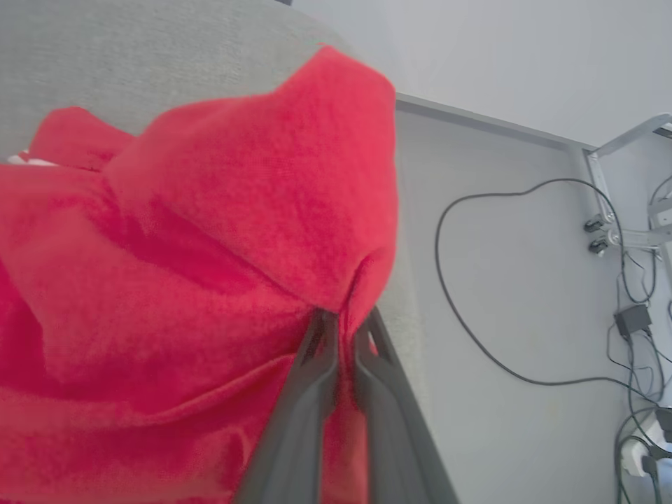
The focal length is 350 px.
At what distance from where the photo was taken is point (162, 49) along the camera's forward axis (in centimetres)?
25.9

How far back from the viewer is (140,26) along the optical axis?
0.849 feet

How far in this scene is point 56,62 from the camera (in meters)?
0.220

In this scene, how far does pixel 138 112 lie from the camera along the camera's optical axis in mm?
231

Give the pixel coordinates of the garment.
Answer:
[136, 280]

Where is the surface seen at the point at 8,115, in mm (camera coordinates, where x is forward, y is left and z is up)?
(195, 191, 80)

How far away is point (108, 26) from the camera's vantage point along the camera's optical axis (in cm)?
24.7

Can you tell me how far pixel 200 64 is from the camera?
26.9 centimetres

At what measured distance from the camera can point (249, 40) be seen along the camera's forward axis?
0.302m

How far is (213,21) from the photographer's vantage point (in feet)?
0.966
